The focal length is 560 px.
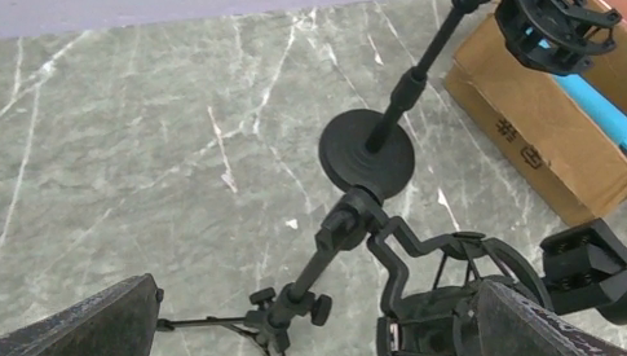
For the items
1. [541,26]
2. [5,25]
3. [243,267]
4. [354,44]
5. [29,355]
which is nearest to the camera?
[29,355]

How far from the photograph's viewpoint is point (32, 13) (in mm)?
589

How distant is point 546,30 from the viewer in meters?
0.374

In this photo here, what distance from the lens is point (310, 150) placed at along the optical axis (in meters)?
0.617

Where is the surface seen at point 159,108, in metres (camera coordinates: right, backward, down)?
(-0.159, -0.598, -0.072)

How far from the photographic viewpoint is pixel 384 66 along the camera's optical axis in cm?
69.8

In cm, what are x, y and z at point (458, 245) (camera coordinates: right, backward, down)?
(6.8, -25.8, 3.2)

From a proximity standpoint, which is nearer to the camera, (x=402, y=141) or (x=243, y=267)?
(x=243, y=267)

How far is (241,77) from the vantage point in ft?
2.100

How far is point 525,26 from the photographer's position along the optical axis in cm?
38.8

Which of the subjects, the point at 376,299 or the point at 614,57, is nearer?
the point at 376,299

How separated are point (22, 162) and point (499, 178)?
51.2cm

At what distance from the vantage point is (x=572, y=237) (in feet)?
1.082

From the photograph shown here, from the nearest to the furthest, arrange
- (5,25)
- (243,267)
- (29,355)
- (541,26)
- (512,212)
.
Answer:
(29,355)
(541,26)
(243,267)
(5,25)
(512,212)

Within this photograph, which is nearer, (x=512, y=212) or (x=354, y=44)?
(x=512, y=212)

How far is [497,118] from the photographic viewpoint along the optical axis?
2.149 feet

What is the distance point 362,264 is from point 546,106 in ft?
0.818

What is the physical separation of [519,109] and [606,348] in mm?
534

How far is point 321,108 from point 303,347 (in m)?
0.273

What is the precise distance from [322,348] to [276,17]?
39.7 cm

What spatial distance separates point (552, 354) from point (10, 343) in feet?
0.309

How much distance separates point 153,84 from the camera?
60.9 cm

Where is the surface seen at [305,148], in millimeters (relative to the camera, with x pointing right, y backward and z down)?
(-7, -617, -32)
